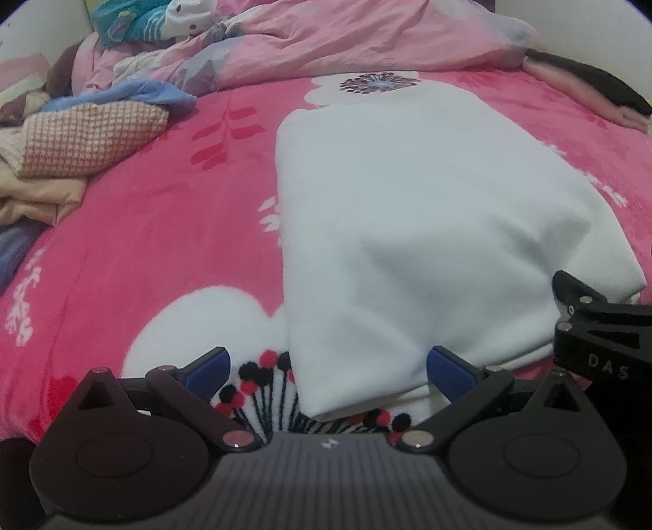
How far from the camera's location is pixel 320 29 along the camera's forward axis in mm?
468

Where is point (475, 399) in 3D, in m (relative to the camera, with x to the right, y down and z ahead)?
(0.042, 0.034, 0.076)

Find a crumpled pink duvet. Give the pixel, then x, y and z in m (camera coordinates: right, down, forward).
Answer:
(346, 36), at (0.035, -0.464, 0.446)

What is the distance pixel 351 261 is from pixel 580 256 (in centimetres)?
14.3

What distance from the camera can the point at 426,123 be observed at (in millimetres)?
229

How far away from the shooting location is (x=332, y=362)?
0.13 meters

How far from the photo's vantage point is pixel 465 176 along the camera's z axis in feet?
0.57

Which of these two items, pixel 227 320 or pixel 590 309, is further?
pixel 227 320

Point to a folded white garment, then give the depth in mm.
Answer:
(419, 228), 148 mm

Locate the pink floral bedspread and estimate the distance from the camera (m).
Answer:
(155,228), 0.248 m

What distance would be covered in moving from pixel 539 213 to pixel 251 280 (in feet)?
0.61

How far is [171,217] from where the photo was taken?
253 mm

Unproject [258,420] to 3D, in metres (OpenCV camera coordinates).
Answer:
(-0.036, 0.073, 0.143)

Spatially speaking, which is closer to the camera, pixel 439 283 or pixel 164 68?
pixel 439 283

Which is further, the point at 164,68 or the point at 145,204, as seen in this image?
the point at 164,68

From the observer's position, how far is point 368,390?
0.425 ft

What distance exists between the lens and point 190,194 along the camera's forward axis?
0.901ft

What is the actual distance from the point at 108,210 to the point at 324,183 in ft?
0.94

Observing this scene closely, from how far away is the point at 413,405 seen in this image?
5.53 inches

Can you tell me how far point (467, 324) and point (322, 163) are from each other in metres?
0.14
